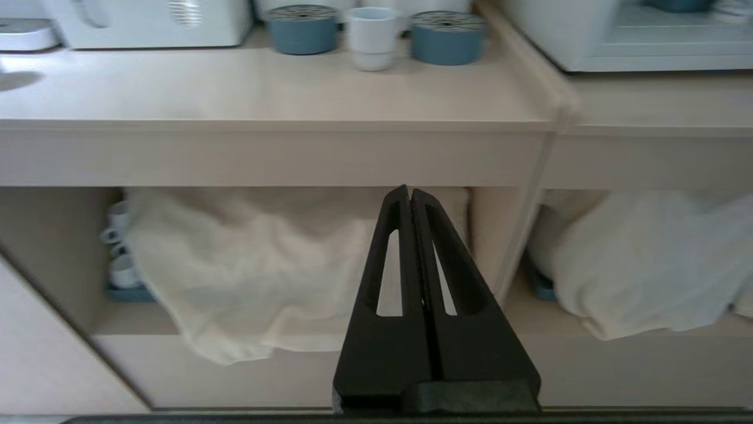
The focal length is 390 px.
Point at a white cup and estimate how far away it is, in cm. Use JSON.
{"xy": [124, 275], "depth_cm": 80.7}
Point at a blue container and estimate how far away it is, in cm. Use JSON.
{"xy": [302, 24], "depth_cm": 59.3}
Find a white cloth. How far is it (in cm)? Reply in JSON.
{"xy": [249, 254], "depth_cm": 75.5}
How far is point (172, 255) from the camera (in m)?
0.765
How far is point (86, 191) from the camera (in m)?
0.771
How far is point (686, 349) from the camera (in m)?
0.837
